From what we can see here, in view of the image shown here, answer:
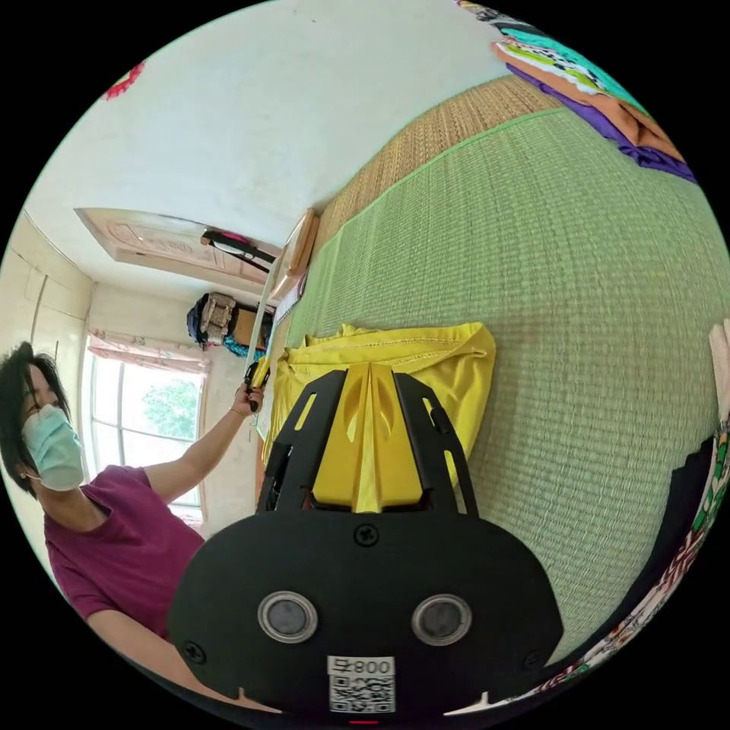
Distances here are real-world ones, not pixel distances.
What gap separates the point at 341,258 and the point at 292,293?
0.39m

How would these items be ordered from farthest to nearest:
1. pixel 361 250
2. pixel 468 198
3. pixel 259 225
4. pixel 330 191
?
pixel 259 225 → pixel 330 191 → pixel 361 250 → pixel 468 198

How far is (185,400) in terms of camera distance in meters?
2.88

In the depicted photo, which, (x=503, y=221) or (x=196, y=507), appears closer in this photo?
(x=503, y=221)

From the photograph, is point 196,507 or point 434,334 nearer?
point 434,334

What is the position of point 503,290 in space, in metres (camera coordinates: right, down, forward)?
(0.156, -0.088, 0.200)

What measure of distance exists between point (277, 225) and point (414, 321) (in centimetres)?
114.9

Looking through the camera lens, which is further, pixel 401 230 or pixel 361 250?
pixel 361 250

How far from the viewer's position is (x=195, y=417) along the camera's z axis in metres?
2.99

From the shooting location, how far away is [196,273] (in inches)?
67.76

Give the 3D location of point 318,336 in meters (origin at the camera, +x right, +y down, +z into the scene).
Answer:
(-0.132, -0.097, 0.604)

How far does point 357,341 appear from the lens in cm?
39.8

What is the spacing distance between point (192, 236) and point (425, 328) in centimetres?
181.0

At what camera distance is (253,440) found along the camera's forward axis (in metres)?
3.48

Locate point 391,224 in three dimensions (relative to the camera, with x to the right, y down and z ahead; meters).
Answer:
(0.060, -0.308, 0.389)

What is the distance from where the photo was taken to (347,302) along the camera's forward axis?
1.616ft

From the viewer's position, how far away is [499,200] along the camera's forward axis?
7.84 inches

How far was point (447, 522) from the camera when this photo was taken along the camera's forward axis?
0.05 m

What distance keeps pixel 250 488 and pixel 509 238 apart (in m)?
4.60

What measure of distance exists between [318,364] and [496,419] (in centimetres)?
40.5

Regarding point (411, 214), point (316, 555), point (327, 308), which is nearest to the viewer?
point (316, 555)

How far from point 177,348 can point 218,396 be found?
107.4 centimetres

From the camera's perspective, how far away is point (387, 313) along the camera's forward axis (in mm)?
364
